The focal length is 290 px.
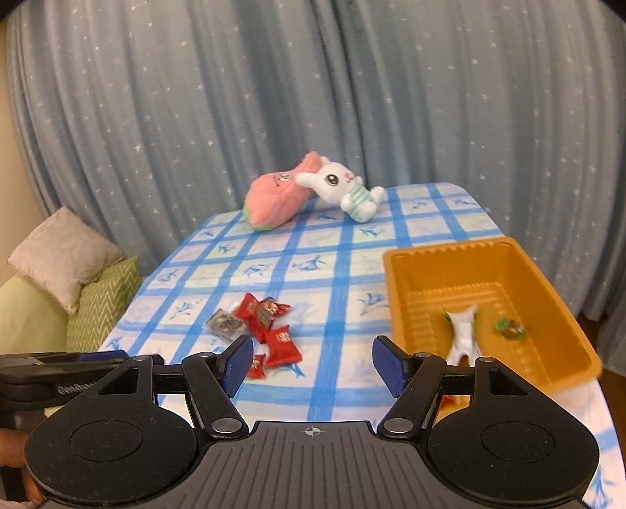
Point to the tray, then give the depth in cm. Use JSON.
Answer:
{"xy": [545, 285], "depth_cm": 27.9}

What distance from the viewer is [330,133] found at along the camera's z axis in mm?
764

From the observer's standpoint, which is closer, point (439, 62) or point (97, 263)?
point (439, 62)

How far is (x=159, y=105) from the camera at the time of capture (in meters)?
0.799

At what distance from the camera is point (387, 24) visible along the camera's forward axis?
589 mm

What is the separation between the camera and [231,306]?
1.662 feet

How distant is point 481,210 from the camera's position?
595 millimetres

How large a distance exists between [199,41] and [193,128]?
31.0 centimetres

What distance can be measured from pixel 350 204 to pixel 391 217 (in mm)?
104

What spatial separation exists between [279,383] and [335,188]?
424 millimetres

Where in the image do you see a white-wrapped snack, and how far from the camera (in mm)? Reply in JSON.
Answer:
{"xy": [464, 333], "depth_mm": 311}

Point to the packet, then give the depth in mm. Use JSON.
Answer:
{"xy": [226, 324], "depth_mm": 434}

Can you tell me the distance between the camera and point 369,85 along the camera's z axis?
2.292 feet

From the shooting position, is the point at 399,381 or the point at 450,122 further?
the point at 450,122

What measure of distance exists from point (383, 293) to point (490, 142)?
2.201ft

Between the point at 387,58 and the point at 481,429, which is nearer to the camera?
the point at 481,429

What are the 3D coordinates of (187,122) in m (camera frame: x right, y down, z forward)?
(-0.413, -0.496, 0.826)

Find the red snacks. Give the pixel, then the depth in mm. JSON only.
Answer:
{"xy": [274, 337], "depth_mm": 386}

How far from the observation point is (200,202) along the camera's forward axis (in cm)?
100.5

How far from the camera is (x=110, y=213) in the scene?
1068 millimetres

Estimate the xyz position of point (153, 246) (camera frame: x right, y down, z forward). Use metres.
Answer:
(-0.713, -0.116, 1.187)
